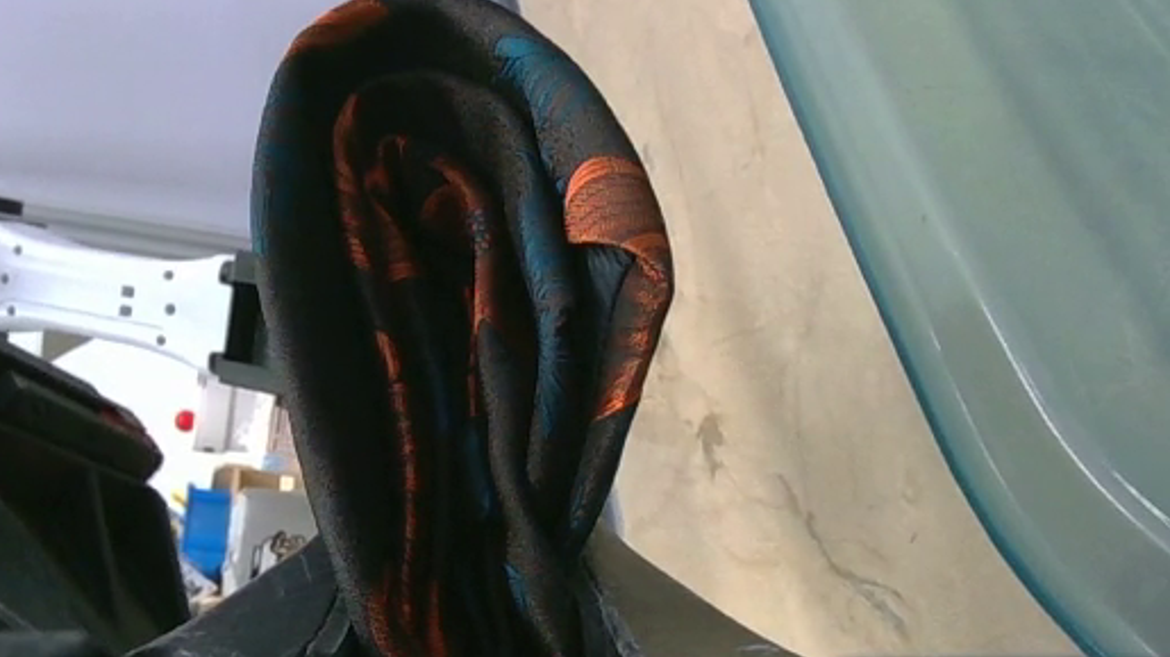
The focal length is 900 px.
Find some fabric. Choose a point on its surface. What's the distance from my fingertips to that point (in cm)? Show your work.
Where the fingertips would meet: at (470, 483), depth ≈ 14.9 cm
Fabric: at (464, 242), depth ≈ 10.8 cm
Forward = object depth − fingertip depth = 10.8 − 14.9 = -4.1 cm
Right of the fingertips ≈ 0.0 cm
Down from the fingertips ≈ -3.4 cm
Total distance = √(forward² + right² + down²) = √((-4.1)² + 0.0² + (-3.4)²) = 5.3 cm
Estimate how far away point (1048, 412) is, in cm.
18.8
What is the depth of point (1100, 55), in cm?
18.5
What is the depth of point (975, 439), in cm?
11.1
